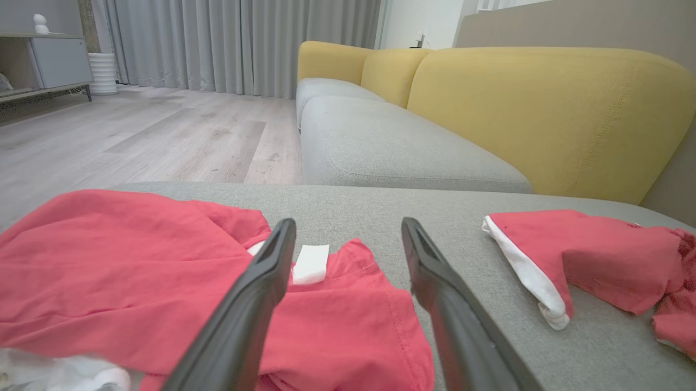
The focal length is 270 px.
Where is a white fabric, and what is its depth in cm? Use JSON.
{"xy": [537, 283], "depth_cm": 20.5}
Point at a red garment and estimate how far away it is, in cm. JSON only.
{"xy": [124, 262], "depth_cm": 16.6}
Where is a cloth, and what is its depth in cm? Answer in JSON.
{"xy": [624, 261], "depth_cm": 20.5}
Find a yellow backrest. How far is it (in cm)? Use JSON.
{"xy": [578, 112], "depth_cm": 62.4}
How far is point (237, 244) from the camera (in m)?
0.215
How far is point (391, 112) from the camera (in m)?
1.144
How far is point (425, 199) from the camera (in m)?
0.385
